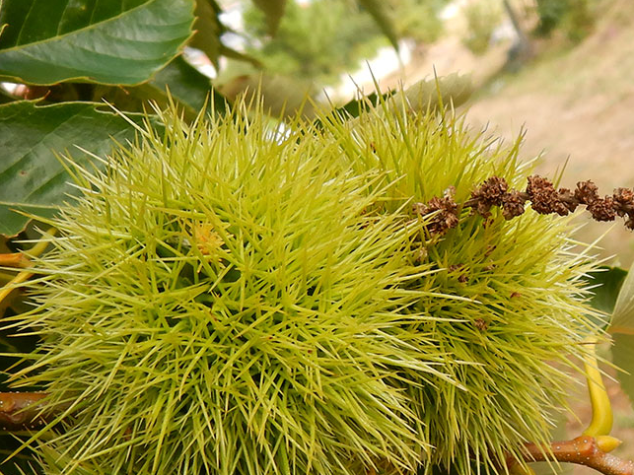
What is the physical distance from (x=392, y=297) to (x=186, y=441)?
16 centimetres

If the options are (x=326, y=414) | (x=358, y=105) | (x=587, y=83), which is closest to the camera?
(x=326, y=414)

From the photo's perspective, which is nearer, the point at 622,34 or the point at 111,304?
the point at 111,304

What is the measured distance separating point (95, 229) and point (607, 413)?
404 millimetres

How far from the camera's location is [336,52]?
25.9 meters

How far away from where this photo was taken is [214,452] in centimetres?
77

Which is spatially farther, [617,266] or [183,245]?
[617,266]

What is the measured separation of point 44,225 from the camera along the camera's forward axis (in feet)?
3.23

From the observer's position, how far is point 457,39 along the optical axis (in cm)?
2764

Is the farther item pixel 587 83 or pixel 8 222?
pixel 587 83

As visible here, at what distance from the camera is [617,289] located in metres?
1.07

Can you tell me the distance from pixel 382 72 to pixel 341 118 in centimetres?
2808

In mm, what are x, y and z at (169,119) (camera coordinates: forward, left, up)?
(942, 112, 92)

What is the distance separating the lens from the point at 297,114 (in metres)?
0.91

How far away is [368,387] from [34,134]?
427mm

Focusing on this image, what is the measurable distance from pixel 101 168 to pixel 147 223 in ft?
0.63

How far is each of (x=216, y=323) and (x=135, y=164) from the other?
127mm

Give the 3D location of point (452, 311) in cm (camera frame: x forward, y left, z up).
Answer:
(82, -10, -5)

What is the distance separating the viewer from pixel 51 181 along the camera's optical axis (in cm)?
101

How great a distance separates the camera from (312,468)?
0.76 metres

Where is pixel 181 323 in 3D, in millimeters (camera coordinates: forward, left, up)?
(786, 87, -58)

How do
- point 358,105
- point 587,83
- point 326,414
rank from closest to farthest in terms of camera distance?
1. point 326,414
2. point 358,105
3. point 587,83

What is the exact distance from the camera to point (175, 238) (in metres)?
0.81
